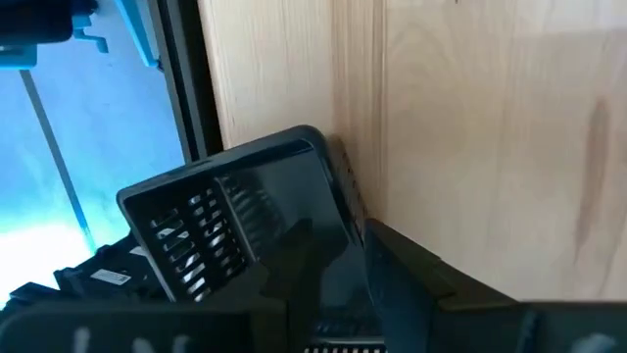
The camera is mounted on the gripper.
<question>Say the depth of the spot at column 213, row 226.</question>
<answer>18.1 cm</answer>
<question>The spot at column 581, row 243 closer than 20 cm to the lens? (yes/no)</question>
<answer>yes</answer>
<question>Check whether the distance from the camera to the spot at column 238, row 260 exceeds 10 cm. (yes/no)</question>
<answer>yes</answer>
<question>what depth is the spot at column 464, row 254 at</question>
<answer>15.2 cm</answer>
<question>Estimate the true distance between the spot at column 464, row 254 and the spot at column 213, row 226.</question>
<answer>13.4 cm</answer>
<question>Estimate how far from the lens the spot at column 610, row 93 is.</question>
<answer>10.8 cm</answer>
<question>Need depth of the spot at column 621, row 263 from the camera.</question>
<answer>12.7 cm</answer>
